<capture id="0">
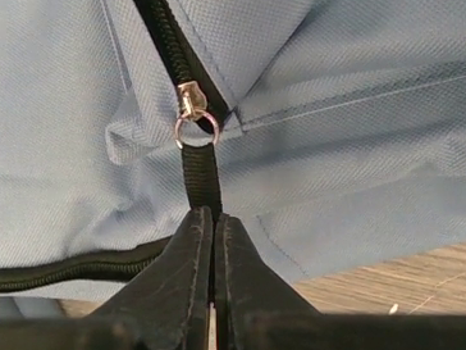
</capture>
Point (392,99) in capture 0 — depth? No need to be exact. 178mm
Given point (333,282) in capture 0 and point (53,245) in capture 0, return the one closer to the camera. point (53,245) in capture 0
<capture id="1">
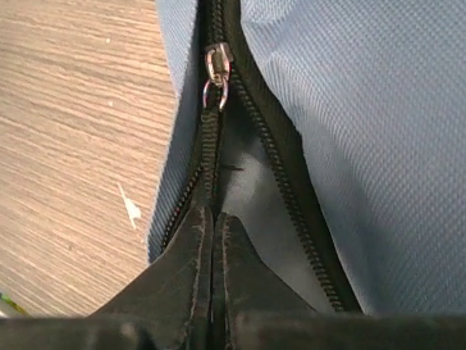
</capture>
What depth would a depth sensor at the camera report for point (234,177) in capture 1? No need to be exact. 153mm
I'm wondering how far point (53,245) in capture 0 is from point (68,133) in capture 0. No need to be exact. 49mm
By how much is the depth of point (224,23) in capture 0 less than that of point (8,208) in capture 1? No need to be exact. 176mm
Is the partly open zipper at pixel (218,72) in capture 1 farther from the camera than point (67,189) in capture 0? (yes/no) no
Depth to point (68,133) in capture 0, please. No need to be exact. 208mm
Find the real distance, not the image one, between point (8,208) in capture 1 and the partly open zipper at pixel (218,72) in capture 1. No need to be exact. 244mm
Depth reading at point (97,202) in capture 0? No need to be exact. 214mm
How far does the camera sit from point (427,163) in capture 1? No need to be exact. 116mm
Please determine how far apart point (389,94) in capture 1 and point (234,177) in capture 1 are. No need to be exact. 51mm
